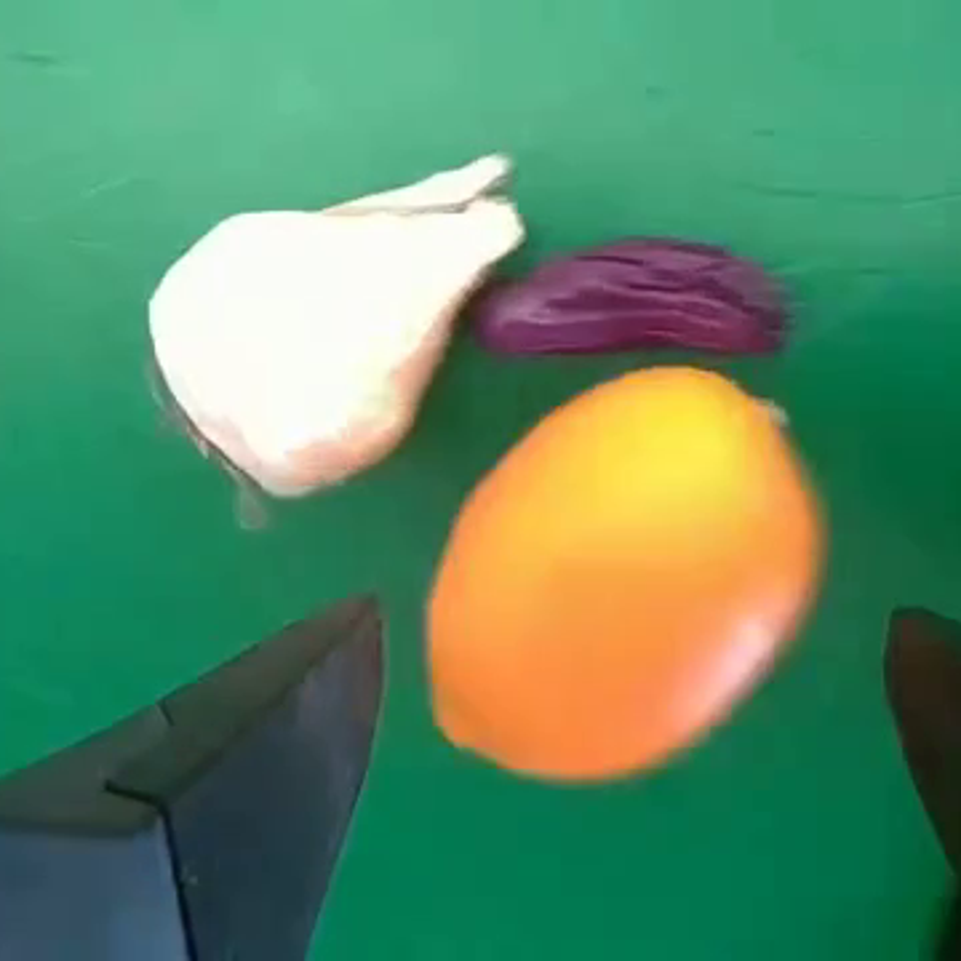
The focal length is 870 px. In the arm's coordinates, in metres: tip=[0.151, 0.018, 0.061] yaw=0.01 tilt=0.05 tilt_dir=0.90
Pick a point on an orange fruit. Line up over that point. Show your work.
Orange fruit: at (628, 572)
Spot straight below the gripper: (636, 582)
Gap right in the picture ≈ -0.001 m
Gap up in the picture ≈ 0.001 m
Picture right, in the arm's axes = (cos(yaw), sin(yaw)) = (cos(0.01), sin(0.01)) = (1.000, 0.010)
Picture up, in the arm's axes = (-sin(yaw), cos(yaw)) = (-0.010, 1.000)
Move = gap right * picture right + gap up * picture up = -0.001 * (1.000, 0.010) + 0.001 * (-0.010, 1.000) = (-0.001, 0.001) m
Goal = tip + move = (0.151, 0.018) + (-0.001, 0.001) = (0.150, 0.019) m
Length of the move = sqrt((-0.001)^2 + 0.001^2) = 0.001 m
Already lined up (within 0.02 m)? 0.001 < 0.02, so yes
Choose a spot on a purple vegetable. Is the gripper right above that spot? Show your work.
Purple vegetable: at (652, 292)
Spot straight below the gripper: (636, 582)
Gap right in the picture ≈ 0.006 m
Gap up in the picture ≈ 0.036 m
Picture right, in the arm's axes = (cos(yaw), sin(yaw)) = (cos(0.01), sin(0.01)) = (1.000, 0.010)
Picture up, in the arm's axes = (-sin(yaw), cos(yaw)) = (-0.010, 1.000)
Move = gap right * picture right + gap up * picture up = 0.006 * (1.000, 0.010) + 0.036 * (-0.010, 1.000) = (0.006, 0.036) m
Goal = tip + move = (0.151, 0.018) + (0.006, 0.036) = (0.157, 0.054) m
Length of the move = sqrt(0.006^2 + 0.036^2) = 0.036 m
Lined up (within 0.02 m)? 0.036 >= 0.02, so no
